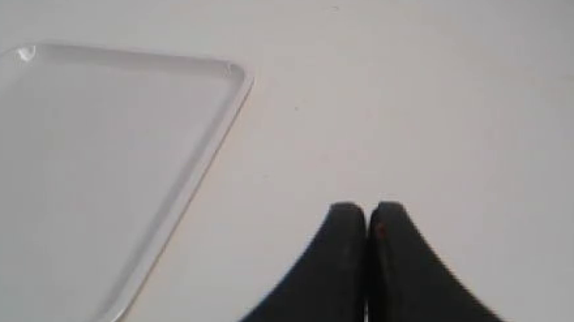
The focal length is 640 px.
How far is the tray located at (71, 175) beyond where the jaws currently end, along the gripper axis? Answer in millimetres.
Close to 267 mm.
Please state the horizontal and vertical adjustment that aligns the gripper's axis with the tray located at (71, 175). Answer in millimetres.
Shift 178 mm left and 112 mm down.
